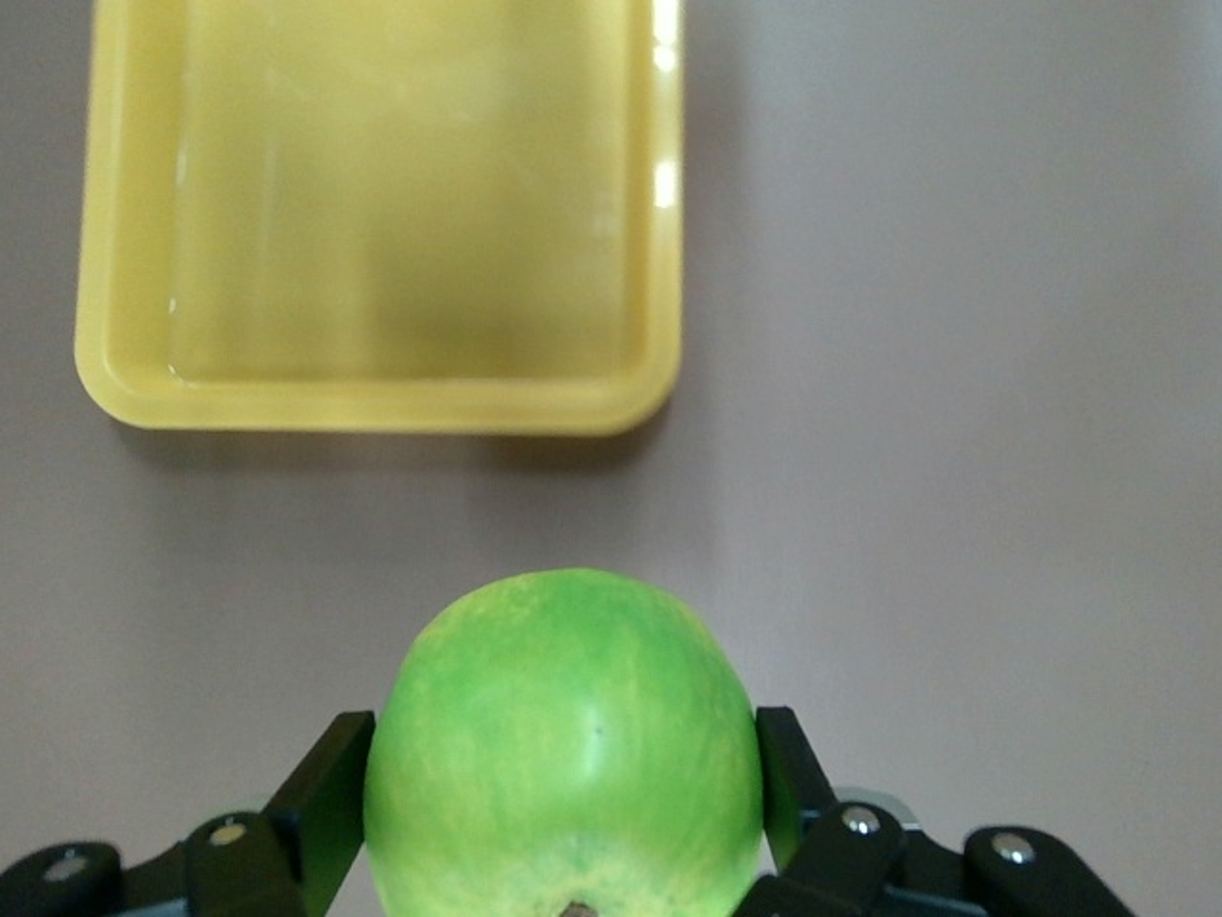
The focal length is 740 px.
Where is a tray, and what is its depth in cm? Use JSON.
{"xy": [382, 394], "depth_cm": 31.1}
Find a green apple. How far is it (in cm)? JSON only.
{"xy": [566, 734], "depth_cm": 12.1}
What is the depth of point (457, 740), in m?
0.124
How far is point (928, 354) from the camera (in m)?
0.332
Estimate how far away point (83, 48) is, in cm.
36.0
